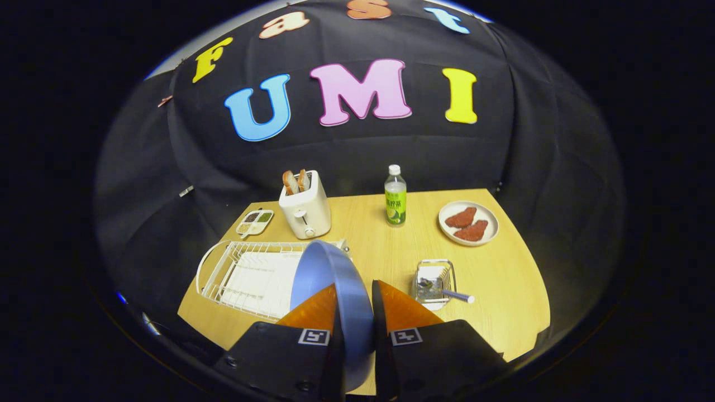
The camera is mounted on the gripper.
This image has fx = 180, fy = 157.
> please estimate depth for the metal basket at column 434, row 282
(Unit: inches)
13.9 in
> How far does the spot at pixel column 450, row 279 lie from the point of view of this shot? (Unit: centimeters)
35.1 cm
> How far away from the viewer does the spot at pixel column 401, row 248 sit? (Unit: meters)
0.471 m
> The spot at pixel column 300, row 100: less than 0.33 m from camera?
no
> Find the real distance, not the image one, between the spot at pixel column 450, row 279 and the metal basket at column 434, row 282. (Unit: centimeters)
3.9 cm
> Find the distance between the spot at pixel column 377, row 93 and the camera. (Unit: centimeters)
51.4 cm
